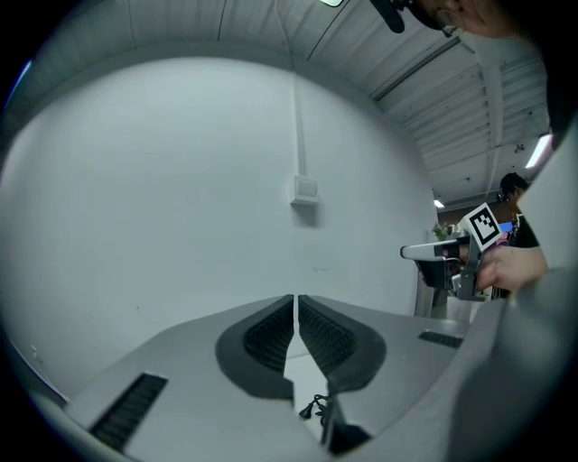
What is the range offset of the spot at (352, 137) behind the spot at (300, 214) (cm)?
18.7 centimetres.
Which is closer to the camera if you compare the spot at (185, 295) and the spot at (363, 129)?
The spot at (185, 295).
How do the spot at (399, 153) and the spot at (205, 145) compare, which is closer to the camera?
The spot at (205, 145).
